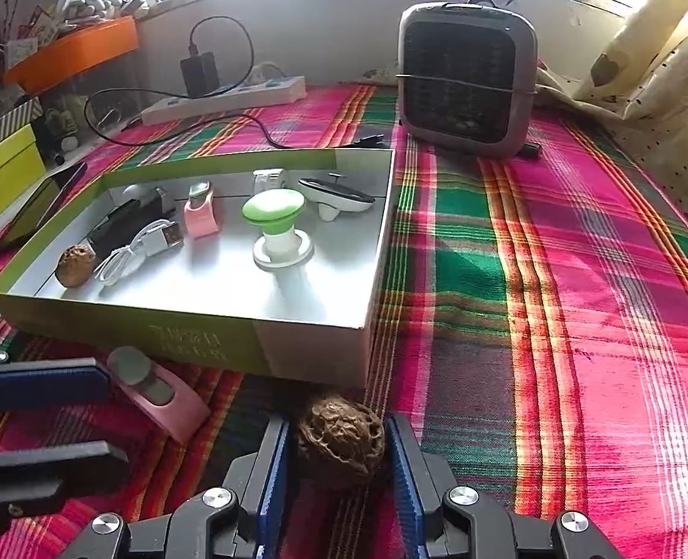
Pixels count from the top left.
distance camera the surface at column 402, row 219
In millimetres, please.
Roughly 225 millimetres from the viewpoint.
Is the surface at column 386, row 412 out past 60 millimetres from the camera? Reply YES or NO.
YES.
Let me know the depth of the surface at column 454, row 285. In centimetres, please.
Somewhere near 18 centimetres.
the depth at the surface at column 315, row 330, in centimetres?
It's 12 centimetres away.
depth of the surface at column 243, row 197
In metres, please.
About 0.25 metres from the camera.
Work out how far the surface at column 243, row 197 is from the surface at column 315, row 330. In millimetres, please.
Roughly 166 millimetres.
